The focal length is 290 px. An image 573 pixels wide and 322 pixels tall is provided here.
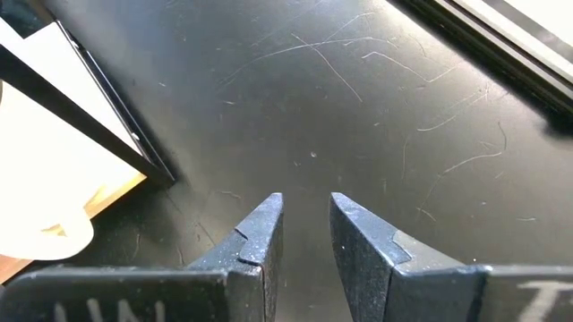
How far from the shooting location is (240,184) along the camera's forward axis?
10.53 inches

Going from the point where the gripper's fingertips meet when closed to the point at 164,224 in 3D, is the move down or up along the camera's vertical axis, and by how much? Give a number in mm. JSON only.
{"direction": "down", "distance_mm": 39}

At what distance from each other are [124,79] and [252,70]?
0.145 m

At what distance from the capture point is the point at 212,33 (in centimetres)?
33.2

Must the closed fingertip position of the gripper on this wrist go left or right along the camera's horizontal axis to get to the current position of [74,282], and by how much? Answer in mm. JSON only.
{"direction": "left", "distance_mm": 35}

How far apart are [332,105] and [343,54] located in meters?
0.062

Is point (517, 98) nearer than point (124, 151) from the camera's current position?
No

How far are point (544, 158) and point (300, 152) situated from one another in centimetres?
21.1

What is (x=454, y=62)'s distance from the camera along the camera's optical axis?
0.943 ft

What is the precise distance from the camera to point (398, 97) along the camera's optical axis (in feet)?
0.920

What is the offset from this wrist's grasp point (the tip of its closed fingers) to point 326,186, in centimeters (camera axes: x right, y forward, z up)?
(2.7, 15.0, -0.4)

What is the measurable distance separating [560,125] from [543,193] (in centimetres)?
6.8

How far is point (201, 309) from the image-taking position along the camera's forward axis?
3.5cm

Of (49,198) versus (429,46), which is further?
(429,46)

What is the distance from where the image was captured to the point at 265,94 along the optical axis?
29.6 centimetres

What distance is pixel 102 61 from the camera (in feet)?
1.096

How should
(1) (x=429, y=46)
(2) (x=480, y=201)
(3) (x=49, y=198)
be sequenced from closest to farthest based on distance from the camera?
(3) (x=49, y=198), (2) (x=480, y=201), (1) (x=429, y=46)

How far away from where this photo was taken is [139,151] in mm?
232

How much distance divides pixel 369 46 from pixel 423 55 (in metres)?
0.054

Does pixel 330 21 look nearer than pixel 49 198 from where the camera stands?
No

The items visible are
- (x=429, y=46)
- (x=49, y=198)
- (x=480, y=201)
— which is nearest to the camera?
(x=49, y=198)

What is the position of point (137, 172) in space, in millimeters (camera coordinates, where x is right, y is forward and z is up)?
(-120, 236, -9)

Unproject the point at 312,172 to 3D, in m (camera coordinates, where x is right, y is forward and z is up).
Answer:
(0.025, 0.265, -0.010)

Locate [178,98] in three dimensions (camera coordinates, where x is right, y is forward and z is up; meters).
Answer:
(-0.111, 0.305, 0.066)

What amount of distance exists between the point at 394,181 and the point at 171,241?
20.3 centimetres

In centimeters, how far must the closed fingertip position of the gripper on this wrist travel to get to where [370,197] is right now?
15.7

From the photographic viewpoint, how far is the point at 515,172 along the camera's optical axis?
247 mm
